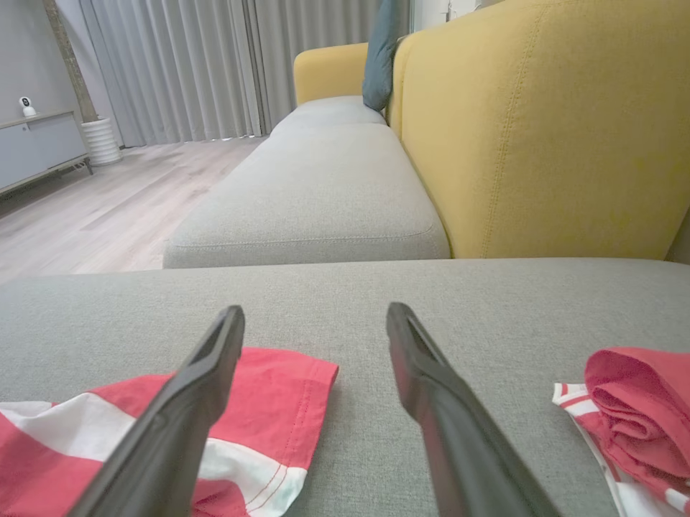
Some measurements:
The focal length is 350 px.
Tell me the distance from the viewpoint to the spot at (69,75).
Approx. 287.9 cm
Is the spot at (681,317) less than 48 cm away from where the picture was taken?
Yes
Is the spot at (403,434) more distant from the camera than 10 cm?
Yes
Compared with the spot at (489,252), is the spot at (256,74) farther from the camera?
Yes
